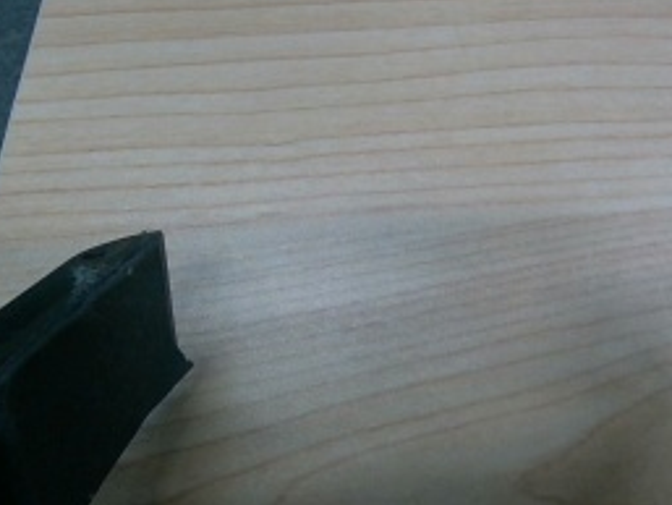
1. I need to know which of the surface at (626,307) and the surface at (558,74) is farther from the camera. Use a full sentence.
For the surface at (626,307) versus the surface at (558,74), the deeper object is the surface at (558,74).
2. what depth is the surface at (210,87) at
Give it in mm. Use a full sentence.
Relative to the camera, the surface at (210,87) sits at a depth of 138 mm.
3. How much more distant than the surface at (430,362) is the surface at (14,145)? Give it in mm. Use a full sentence.
The depth gap between the surface at (430,362) and the farther surface at (14,145) is 28 mm.
4. Looking at this photo, would you say the surface at (451,433) is nearer to the camera than the surface at (6,181)? Reply YES or NO.
YES
5. Please estimate how far the surface at (558,74) lies from the surface at (210,87). Give it in mm. Use a full sentence.
In the real scene, the surface at (558,74) and the surface at (210,87) are separated by 85 mm, point to point.
